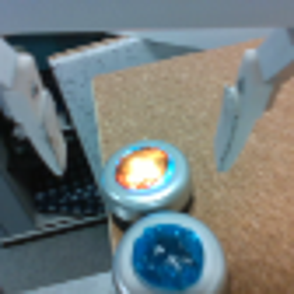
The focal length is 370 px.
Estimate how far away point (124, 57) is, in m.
1.054
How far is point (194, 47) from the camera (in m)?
0.976
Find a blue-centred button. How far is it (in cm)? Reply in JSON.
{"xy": [166, 257], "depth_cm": 21.4}
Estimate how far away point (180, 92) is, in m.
0.398
